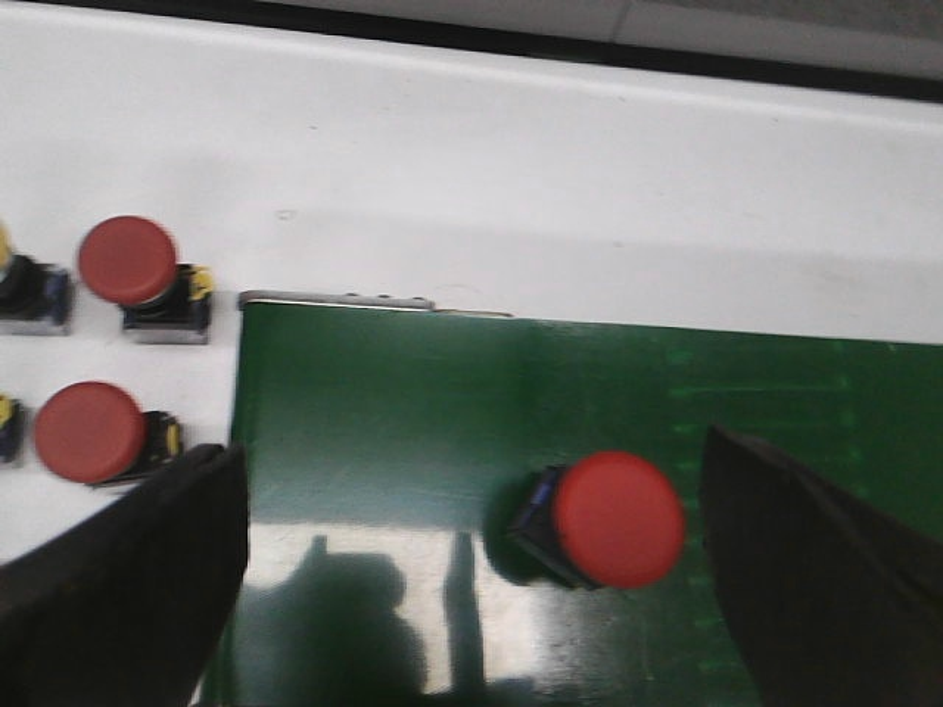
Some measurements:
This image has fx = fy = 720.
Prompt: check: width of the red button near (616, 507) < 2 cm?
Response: Nope.

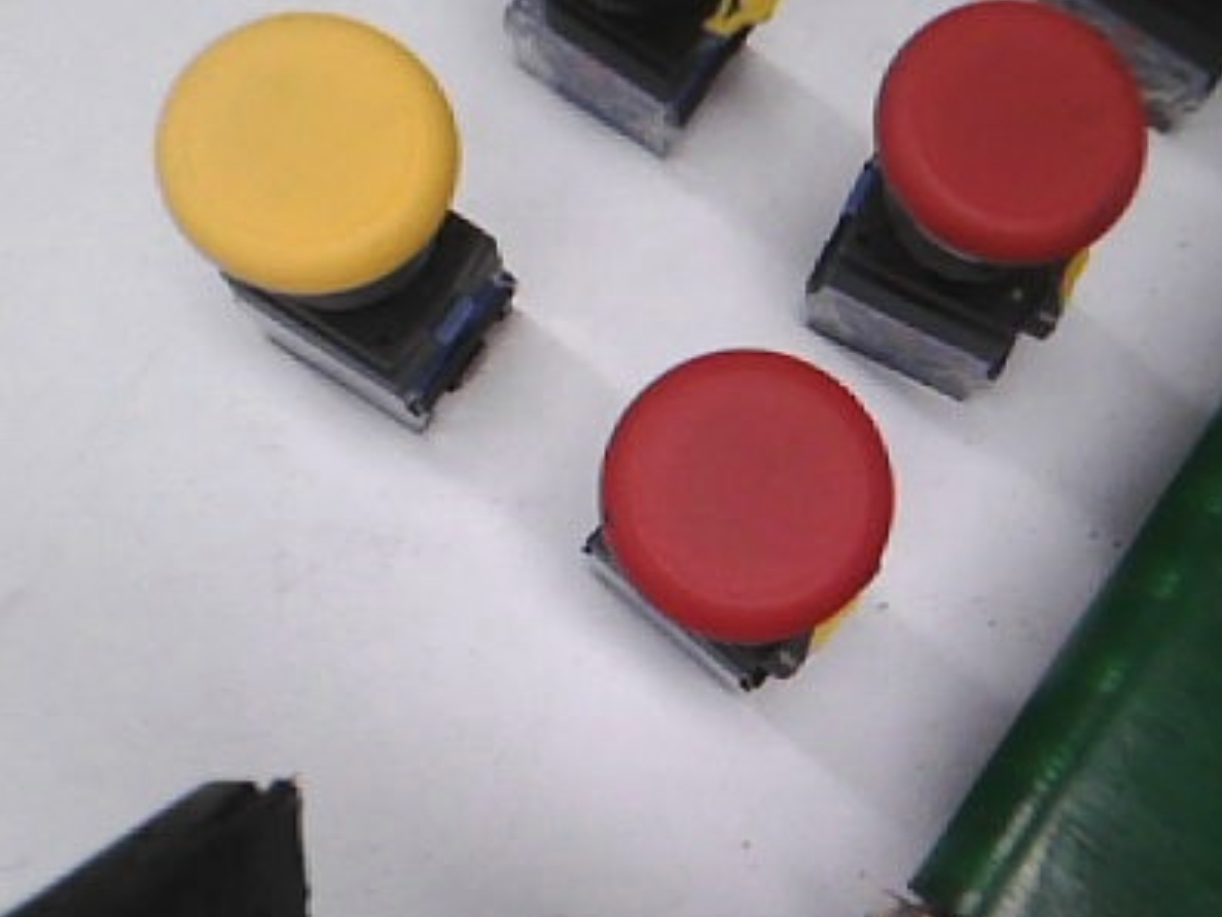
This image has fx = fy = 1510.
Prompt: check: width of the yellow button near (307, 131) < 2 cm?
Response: Nope.

